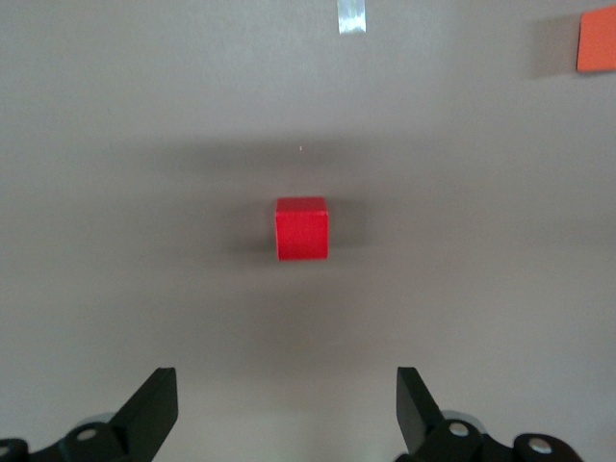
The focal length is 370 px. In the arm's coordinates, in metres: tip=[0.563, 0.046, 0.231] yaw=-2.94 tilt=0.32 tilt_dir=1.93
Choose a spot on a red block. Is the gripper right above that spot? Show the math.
Red block: at (302, 228)
Where the gripper would land: (287, 222)
Offset right in the image ≈ 0.013 m
Offset up in the image ≈ -0.007 m
Image right, in the arm's axes = (cos(yaw), sin(yaw)) = (cos(-2.94), sin(-2.94)) = (-0.980, -0.200)
Image up, in the arm's axes = (-sin(yaw), cos(yaw)) = (0.200, -0.980)
Move = offset right · image right + offset up · image up = 0.013 · (-0.980, -0.200) + (-0.007) · (0.200, -0.980) = (-0.014, 0.004) m
New position = tip + move = (0.563, 0.046) + (-0.014, 0.004) = (0.549, 0.050) m
Distance to move = √((-0.014)² + 0.004²) = 0.015 m
Lined up (within 0.02 m)? 0.015 < 0.02, so yes
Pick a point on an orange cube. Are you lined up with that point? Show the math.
Orange cube: at (597, 41)
Where the gripper would land: (287, 222)
Offset right in the image ≈ 0.278 m
Offset up in the image ≈ 0.145 m
Image right, in the arm's axes = (cos(yaw), sin(yaw)) = (cos(-2.94), sin(-2.94)) = (-0.980, -0.200)
Image up, in the arm's axes = (-sin(yaw), cos(yaw)) = (0.200, -0.980)
Move = offset right · image right + offset up · image up = 0.278 · (-0.980, -0.200) + 0.145 · (0.200, -0.980) = (-0.243, -0.198) m
New position = tip + move = (0.563, 0.046) + (-0.243, -0.198) = (0.320, -0.152) m
Distance to move = √((-0.243)² + (-0.198)²) = 0.313 m
Lined up (within 0.02 m)? 0.313 ≥ 0.02, so no
